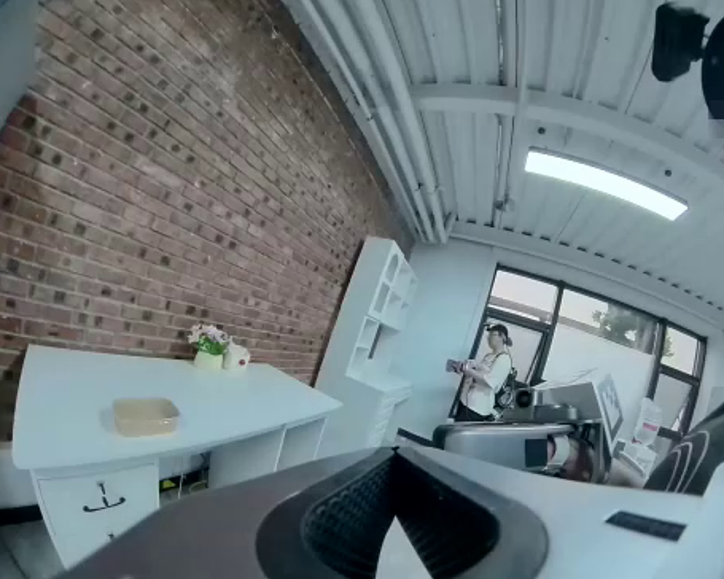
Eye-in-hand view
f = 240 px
The estimated depth of the spot at (412, 279) from the camera is 8.7 ft.
From the lens, the spot at (439, 442) is about 0.4 ft away.
The spot at (474, 446) sits 0.4 ft from the camera.
Measured point to point, the spot at (474, 446) and the spot at (422, 242) are 11.0 ft apart.
From the viewpoint of this photo, the spot at (274, 274) is 4.7 ft away.
Of the spot at (422, 242) and the spot at (303, 380), the one farther from the camera is the spot at (422, 242).
From the spot at (274, 274) to the spot at (452, 266) it is 7.7 ft.
